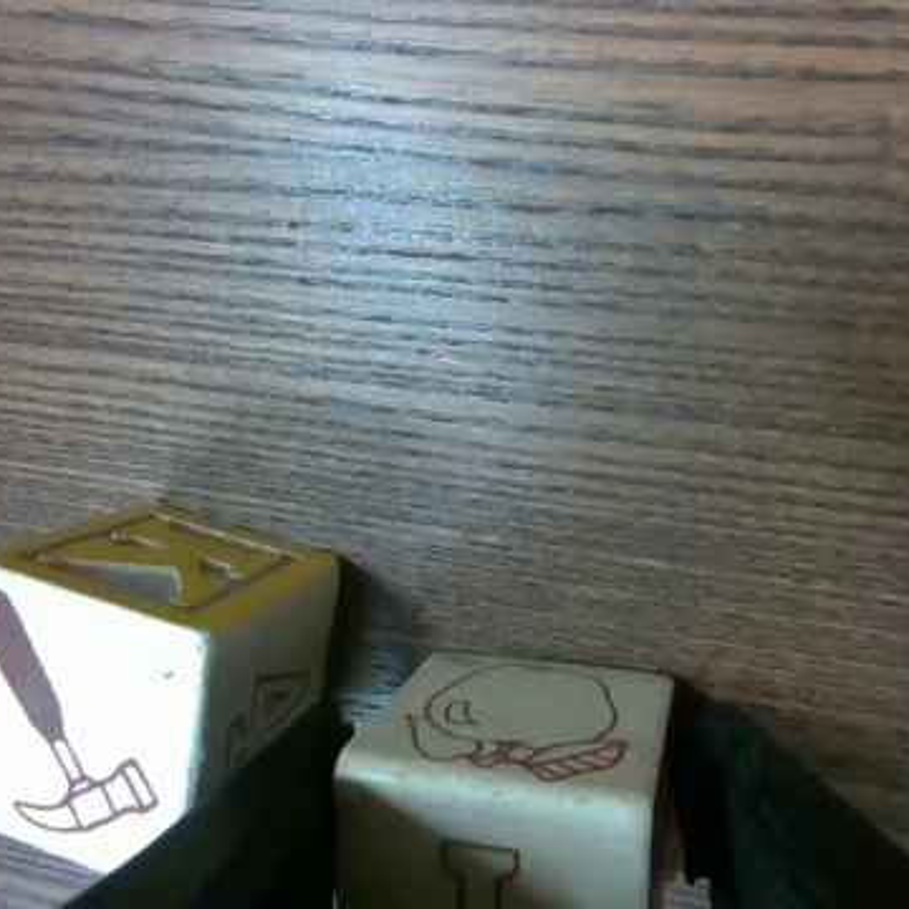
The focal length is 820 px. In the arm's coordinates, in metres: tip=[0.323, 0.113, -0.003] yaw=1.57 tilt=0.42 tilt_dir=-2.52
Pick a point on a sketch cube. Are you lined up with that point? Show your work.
Sketch cube: pixel (506, 771)
Spot straight below the gripper: (525, 746)
Offset right in the image ~ 0.003 m
Offset up in the image ~ 0.007 m (as if seen from straight overhead; perspective puts the point's pixel below the landing spot)
Image right, in the arm's axes = (cos(yaw), sin(yaw)) = (cos(1.57), sin(1.57)) = (0.001, 1.000)
Image up, in the arm's axes = (-sin(yaw), cos(yaw)) = (-1.000, 0.001)
Move = offset right * image right + offset up * image up = 0.003 * (0.001, 1.000) + 0.007 * (-1.000, 0.001) = (-0.007, 0.003) m
Target = tip + move = (0.323, 0.113) + (-0.007, 0.003) = (0.316, 0.116) m
Length of the move = sqrt((-0.007)**2 + 0.003**2) = 0.008 m
Lined up (within 0.02 m)? 0.008 < 0.02, so yes
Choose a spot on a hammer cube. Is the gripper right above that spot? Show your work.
Hammer cube: pixel (142, 705)
Spot straight below the gripper: (525, 746)
Offset right in the image ~ -0.034 m
Offset up in the image ~ 0.010 m
Image right, in the arm's axes = (cos(yaw), sin(yaw)) = (cos(1.57), sin(1.57)) = (0.001, 1.000)
Image up, in the arm's axes = (-sin(yaw), cos(yaw)) = (-1.000, 0.001)
Move = offset right * image right + offset up * image up = -0.034 * (0.001, 1.000) + 0.010 * (-1.000, 0.001) = (-0.010, -0.034) m
Target = tip + move = (0.323, 0.113) + (-0.010, -0.034) = (0.313, 0.079) m
Length of the move = sqrt((-0.010)**2 + (-0.034)**2) = 0.035 m
Lined up (within 0.02 m)? 0.035 >= 0.02, so no
